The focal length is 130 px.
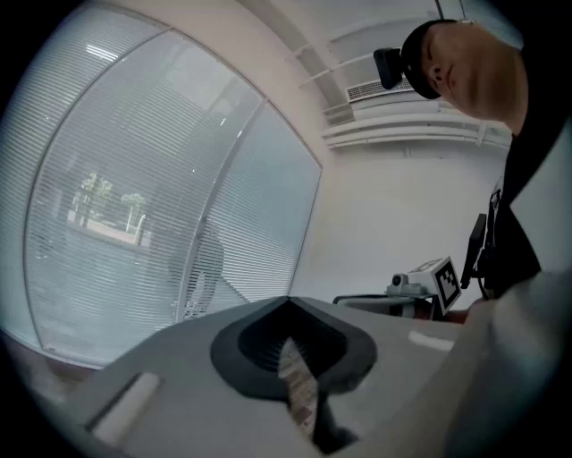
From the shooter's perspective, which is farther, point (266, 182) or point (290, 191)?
point (290, 191)

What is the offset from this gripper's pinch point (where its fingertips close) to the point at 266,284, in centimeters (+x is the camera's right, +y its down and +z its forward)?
(-18.9, 45.7, 104.4)

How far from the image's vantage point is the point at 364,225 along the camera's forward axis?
128.3 centimetres

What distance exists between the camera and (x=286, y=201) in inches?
48.95

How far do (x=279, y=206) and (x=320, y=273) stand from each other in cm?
78.7

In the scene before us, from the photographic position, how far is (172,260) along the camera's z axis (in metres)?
0.612

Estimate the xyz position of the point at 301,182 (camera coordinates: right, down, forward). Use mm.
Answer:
(155, -490, 1380)

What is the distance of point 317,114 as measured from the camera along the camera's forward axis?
1499mm

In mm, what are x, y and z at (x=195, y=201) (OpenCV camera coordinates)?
(-533, -155, 690)

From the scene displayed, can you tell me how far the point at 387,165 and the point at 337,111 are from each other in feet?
3.540

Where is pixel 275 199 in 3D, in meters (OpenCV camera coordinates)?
(-0.097, -0.253, 1.146)

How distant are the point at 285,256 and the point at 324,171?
1230mm

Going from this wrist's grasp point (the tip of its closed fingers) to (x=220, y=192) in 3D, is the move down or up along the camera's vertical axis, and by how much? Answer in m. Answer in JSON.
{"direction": "up", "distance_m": 0.281}

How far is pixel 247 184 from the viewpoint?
36.81 inches

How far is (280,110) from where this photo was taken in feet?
3.404

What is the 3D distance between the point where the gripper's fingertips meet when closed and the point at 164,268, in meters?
0.848

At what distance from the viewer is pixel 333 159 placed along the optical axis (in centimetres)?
181.1

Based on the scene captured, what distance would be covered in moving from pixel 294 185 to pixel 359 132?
114.8 centimetres

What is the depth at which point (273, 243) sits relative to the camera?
116.7cm

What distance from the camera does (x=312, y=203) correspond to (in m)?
1.554

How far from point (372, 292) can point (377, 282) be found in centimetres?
10.2

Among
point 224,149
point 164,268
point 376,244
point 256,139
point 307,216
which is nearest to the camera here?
point 164,268

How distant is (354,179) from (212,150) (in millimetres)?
1540

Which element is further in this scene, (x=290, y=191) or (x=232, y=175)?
(x=290, y=191)

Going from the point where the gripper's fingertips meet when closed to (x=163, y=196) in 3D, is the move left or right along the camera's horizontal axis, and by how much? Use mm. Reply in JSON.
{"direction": "left", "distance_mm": 665}

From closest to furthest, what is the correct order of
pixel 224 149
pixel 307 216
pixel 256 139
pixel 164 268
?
pixel 164 268, pixel 224 149, pixel 256 139, pixel 307 216

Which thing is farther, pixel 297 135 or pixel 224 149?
pixel 297 135
